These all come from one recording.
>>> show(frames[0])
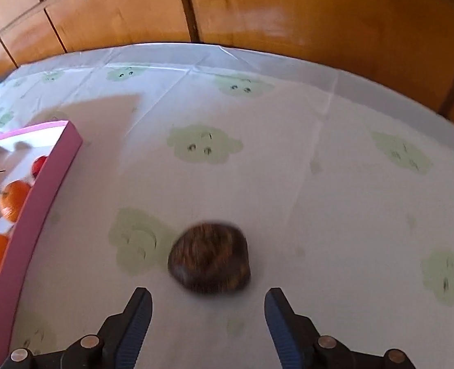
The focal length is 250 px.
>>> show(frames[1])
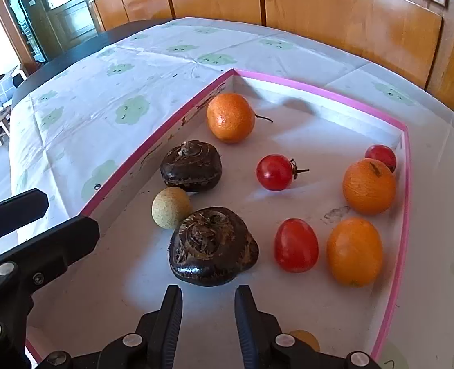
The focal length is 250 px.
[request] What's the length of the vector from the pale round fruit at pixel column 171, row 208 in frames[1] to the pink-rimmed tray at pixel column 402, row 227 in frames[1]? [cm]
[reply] 14.7
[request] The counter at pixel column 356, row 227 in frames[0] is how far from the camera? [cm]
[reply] 16.3
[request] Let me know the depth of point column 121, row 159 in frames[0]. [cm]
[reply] 21.4
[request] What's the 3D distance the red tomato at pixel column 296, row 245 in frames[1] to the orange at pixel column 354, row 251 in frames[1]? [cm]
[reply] 3.3
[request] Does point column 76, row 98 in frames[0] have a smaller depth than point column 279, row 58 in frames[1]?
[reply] yes
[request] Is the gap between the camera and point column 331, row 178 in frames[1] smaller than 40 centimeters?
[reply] yes
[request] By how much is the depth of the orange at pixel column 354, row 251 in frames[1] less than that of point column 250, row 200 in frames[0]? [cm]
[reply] 6.2
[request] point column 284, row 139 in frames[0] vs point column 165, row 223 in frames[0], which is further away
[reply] point column 284, row 139 in frames[0]
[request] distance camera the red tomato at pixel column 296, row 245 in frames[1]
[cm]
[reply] 12.9
